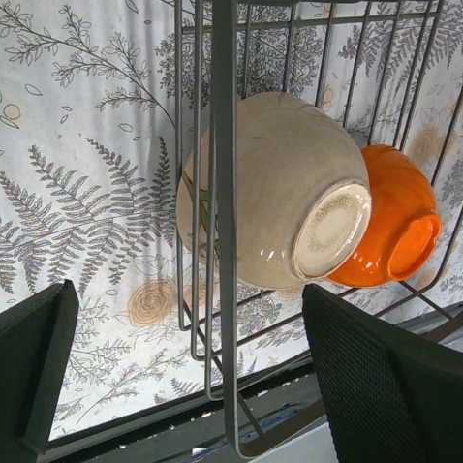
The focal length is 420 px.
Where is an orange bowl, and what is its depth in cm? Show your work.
Pixel: (394, 250)
Opposite edges: (375, 285), (410, 160)
Apparent size = sqrt((410 - 375)^2 + (285 - 160)^2) = 130 px
Physical size ≈ 9.5 cm
Distance = focal length * physical size / apparent size = 420 * 9.5 / 130 = 30.7 cm
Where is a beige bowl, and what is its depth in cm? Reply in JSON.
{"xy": [303, 192], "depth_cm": 20.0}
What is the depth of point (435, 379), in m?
0.066
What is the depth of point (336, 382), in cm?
11.2
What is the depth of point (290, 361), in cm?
44.1
